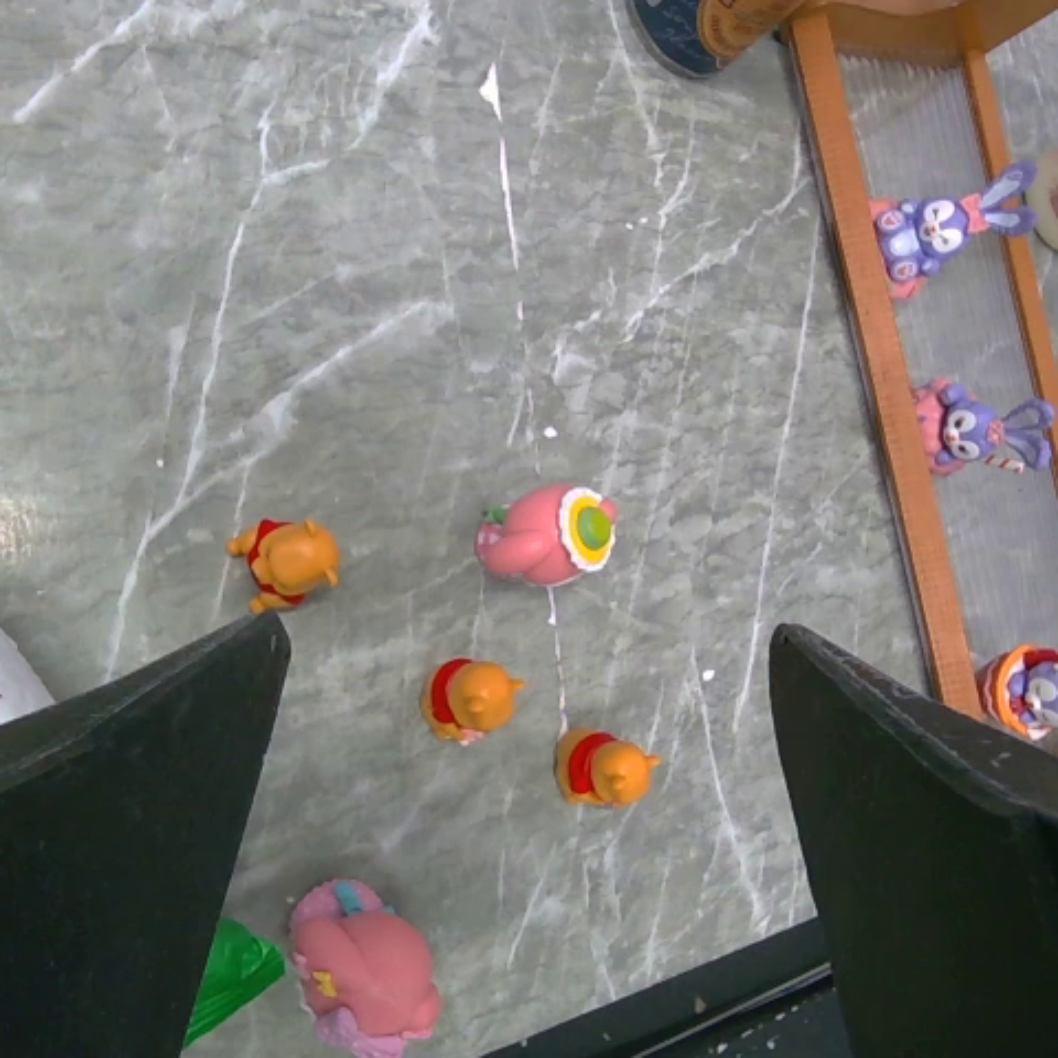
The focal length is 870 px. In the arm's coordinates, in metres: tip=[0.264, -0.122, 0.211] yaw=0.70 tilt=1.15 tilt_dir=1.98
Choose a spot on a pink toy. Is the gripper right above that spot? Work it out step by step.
Pink toy: pixel (366, 970)
Where the gripper would land: (255, 663)
Error right in the picture ≈ 0.030 m
Error up in the picture ≈ -0.097 m
Picture right, in the arm's axes = (cos(yaw), sin(yaw)) = (cos(0.70), sin(0.70)) = (0.765, 0.644)
Picture up, in the arm's axes = (-sin(yaw), cos(yaw)) = (-0.644, 0.765)
Move = error right · picture right + error up · picture up = 0.030 · (0.765, 0.644) + (-0.097) · (-0.644, 0.765) = (0.085, -0.055) m
New position = tip + move = (0.264, -0.122) + (0.085, -0.055) = (0.349, -0.177) m
Distance to move = √(0.085² + (-0.055)²) = 0.101 m
Lined up (within 0.02 m)? 0.101 ≥ 0.02, so no
